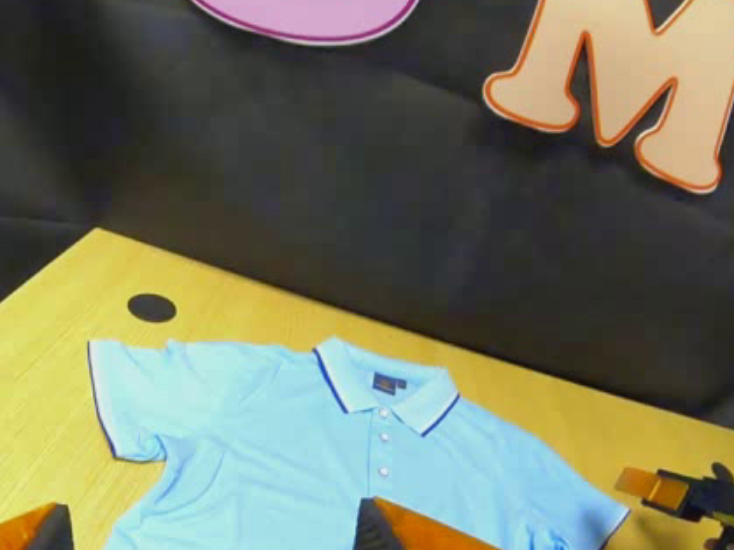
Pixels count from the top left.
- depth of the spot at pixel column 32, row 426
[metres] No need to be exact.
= 0.35
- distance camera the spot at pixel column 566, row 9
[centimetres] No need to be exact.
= 51
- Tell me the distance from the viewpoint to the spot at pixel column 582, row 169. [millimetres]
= 591
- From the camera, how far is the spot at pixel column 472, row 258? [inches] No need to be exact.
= 25
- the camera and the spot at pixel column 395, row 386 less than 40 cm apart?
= Nope.
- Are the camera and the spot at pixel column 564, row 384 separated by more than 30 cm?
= Yep.
